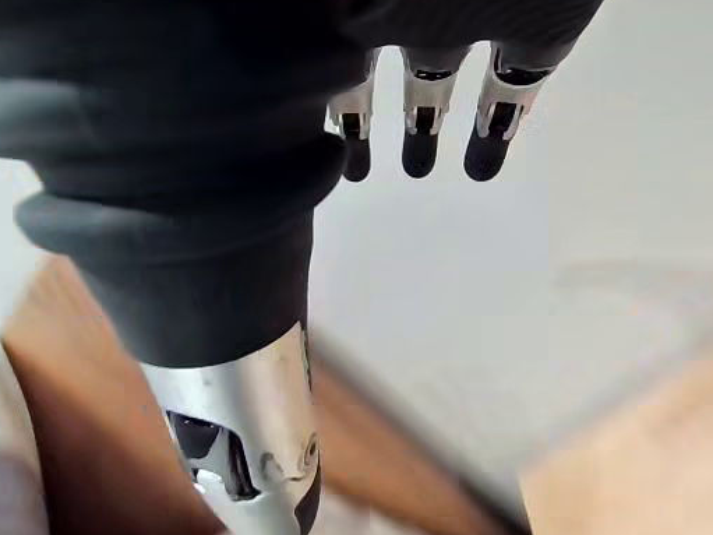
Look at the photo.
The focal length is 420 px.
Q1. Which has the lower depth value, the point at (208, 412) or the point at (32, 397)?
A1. That would be the point at (208, 412).

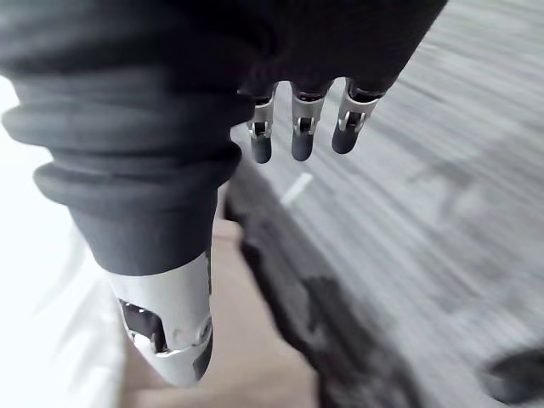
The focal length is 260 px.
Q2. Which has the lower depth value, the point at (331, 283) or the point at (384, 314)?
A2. That would be the point at (384, 314).

